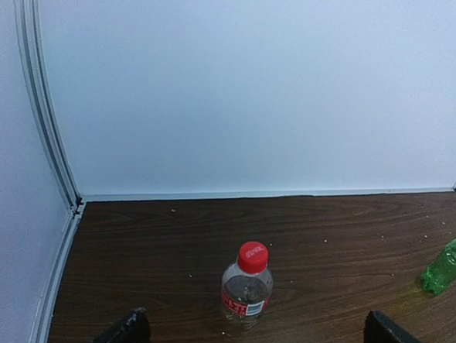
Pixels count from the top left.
Tap the red cap at x=253, y=253 on its left side, camera view. Does the red cap at x=253, y=253 end up closer or farther, relative to the green bottle at x=454, y=258?
Answer: Closer
Suppose a calibration error shifted a marker from the green bottle at x=454, y=258 to the red-capped bottle at x=248, y=279. In which direction is the shift, left or right?
Answer: Left
